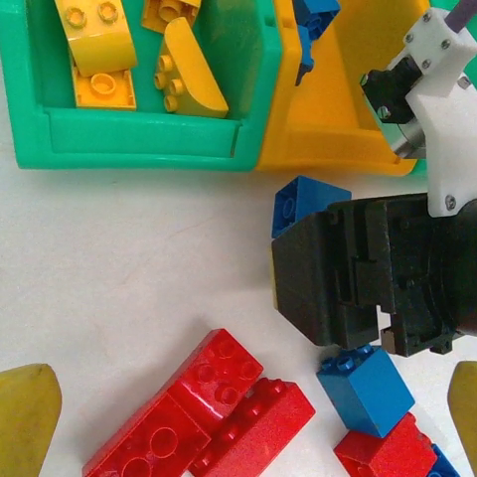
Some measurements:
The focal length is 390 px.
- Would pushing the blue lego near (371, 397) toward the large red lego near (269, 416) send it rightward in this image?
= no
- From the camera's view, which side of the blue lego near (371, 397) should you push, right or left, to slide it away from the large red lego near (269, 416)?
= left
